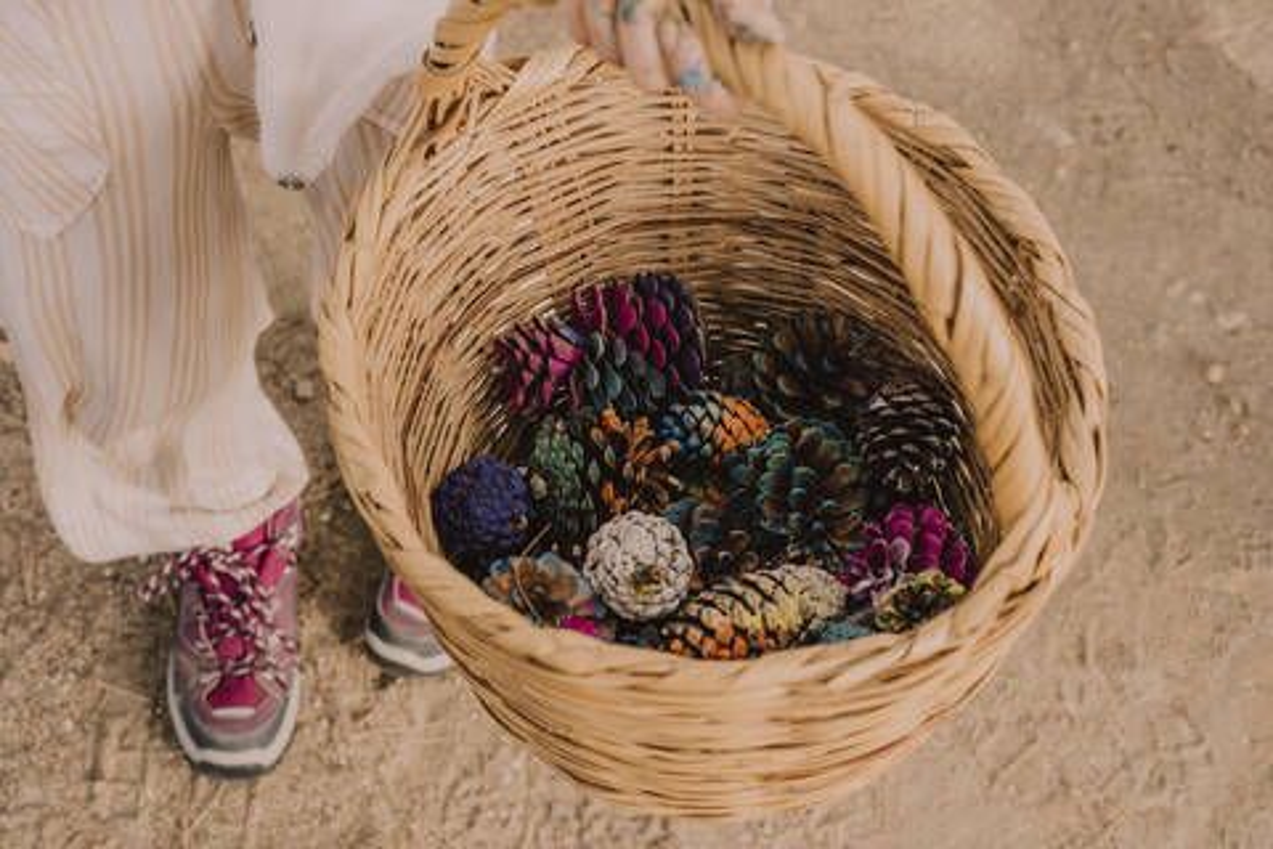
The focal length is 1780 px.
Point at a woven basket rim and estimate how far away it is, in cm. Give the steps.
Position in the image: (643, 653)
Endpoints: (324, 325), (1019, 590)
Span in pixels = √((1019 - 324)² + (590 - 325)²) = 744 px
Real span ≈ 30.5 cm
Depth = focal length · real span / span in pixels = 1780 · 30.5 / 744 = 73.0 cm
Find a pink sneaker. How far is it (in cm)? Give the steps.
Position in the image: (234, 648)
Endpoints: (226, 773), (247, 534)
Span in pixels = √((247 - 226)² + (773 - 534)²) = 240 px
Real span ≈ 15.6 cm
Depth = focal length · real span / span in pixels = 1780 · 15.6 / 240 = 115.7 cm
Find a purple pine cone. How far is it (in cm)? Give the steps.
Position in the image: (905, 553)
Endpoints: (839, 577), (961, 537)
Span in pixels = √((961 - 839)² + (577 - 537)²) = 128 px
Real span ≈ 6.5 cm
Depth = focal length · real span / span in pixels = 1780 · 6.5 / 128 = 90.4 cm
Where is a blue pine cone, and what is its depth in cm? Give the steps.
Position in the image: (481, 513)
Endpoints: (468, 571), (494, 457)
Span in pixels = √((494 - 468)² + (571 - 457)²) = 117 px
Real span ≈ 6.0 cm
Depth = focal length · real span / span in pixels = 1780 · 6.0 / 117 = 91.3 cm
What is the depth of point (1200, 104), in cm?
147.6
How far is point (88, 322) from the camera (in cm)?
93.1
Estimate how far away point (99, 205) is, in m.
0.889
